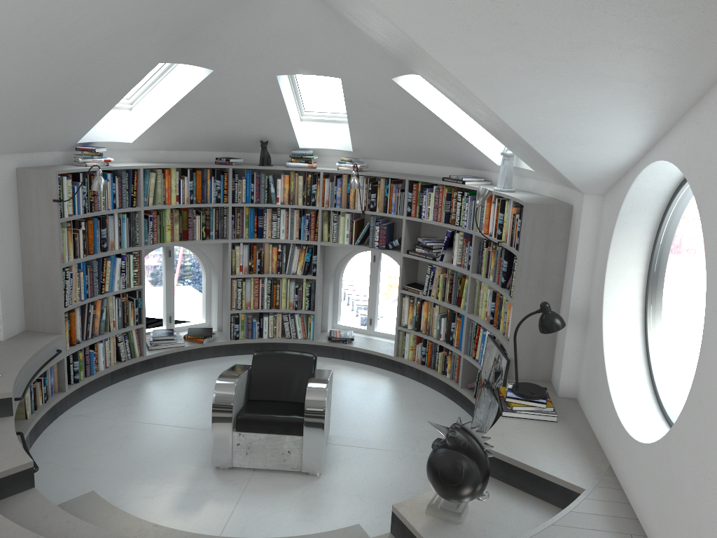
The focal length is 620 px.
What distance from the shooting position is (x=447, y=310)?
19.6ft

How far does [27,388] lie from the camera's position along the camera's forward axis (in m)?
4.41

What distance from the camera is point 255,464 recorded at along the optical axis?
4553 mm

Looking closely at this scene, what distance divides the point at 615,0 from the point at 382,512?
3.41m

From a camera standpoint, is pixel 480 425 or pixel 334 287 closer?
pixel 480 425

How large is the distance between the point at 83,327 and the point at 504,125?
13.6ft

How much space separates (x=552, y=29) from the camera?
235 cm

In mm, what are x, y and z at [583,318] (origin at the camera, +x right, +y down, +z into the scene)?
(1585, 479, 4369)

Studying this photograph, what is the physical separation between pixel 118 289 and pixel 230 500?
2488 millimetres

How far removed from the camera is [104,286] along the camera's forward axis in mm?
5646

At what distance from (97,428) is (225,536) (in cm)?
181

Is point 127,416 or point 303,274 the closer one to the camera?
point 127,416

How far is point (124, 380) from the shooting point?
5981 mm

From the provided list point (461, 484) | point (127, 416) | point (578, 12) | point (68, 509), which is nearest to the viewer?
point (578, 12)

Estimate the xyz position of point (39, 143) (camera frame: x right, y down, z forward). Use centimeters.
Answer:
(-258, -86, 502)

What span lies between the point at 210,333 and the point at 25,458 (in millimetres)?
3030

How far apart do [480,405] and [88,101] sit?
3.89 meters

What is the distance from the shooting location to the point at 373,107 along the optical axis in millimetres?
5660

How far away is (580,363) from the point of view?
14.6 ft

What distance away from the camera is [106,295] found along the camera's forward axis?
18.6 ft

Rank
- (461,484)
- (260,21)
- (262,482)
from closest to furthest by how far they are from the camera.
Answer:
1. (461,484)
2. (262,482)
3. (260,21)

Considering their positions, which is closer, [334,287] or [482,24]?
[482,24]

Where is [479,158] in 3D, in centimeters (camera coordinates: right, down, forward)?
(110, -83, 563)
